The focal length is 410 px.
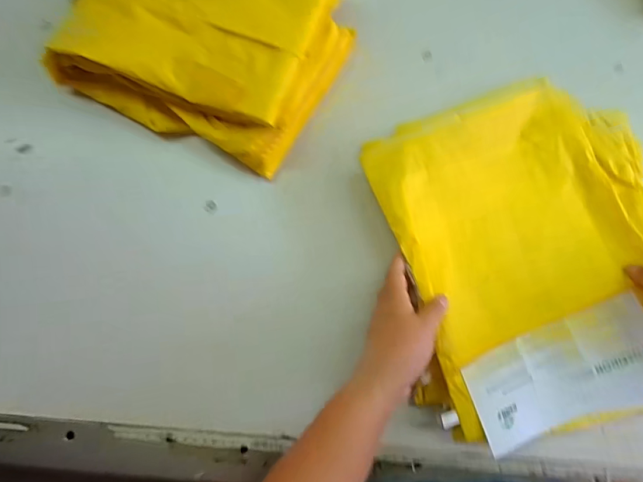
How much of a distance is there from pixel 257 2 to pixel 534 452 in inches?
22.18

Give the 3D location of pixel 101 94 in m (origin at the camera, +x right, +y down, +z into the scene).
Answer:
(-0.265, -0.178, 0.491)

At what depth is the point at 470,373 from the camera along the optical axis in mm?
410

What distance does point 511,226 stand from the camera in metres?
0.444

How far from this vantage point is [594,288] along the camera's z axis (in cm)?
43.2

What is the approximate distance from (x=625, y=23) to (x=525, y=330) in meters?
0.411

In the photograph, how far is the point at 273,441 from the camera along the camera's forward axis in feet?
1.472

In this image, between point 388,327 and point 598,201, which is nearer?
point 388,327

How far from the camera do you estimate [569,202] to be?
45.0cm

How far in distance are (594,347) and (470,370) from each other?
0.137 m

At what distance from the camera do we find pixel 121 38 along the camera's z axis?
433 mm

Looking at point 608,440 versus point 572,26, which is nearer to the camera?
point 608,440

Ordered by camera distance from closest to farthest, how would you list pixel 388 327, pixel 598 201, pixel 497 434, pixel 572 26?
1. pixel 388 327
2. pixel 497 434
3. pixel 598 201
4. pixel 572 26

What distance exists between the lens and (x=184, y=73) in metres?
0.430

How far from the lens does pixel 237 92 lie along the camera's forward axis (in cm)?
41.8

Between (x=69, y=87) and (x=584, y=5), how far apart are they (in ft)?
2.162

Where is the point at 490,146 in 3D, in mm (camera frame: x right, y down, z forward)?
(192, -107, 450)

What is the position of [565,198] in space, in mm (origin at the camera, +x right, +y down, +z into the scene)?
(276, -48, 451)

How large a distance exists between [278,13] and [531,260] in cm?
38.5

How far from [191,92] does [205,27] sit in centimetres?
7.2

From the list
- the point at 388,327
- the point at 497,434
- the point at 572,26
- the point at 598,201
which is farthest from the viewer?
the point at 572,26

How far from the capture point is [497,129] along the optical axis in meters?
0.452
